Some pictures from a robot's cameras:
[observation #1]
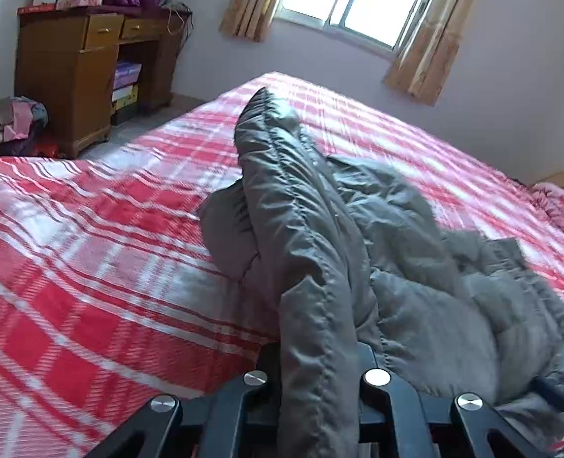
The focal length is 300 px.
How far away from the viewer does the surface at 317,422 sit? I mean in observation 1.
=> 0.062 meters
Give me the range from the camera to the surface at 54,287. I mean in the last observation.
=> 0.178 meters
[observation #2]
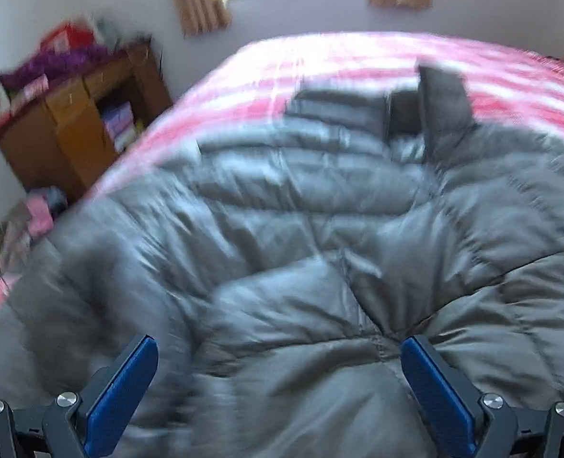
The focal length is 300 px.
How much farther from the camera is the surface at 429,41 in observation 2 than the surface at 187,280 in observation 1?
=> 0.388 meters
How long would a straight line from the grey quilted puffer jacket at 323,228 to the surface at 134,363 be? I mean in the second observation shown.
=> 0.115 meters
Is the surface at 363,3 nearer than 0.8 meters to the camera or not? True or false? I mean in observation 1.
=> false
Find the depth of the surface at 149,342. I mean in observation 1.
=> 0.179 meters
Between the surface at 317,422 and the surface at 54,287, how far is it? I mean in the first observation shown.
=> 0.215 meters
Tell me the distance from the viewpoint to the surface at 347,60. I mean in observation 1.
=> 1.919 meters
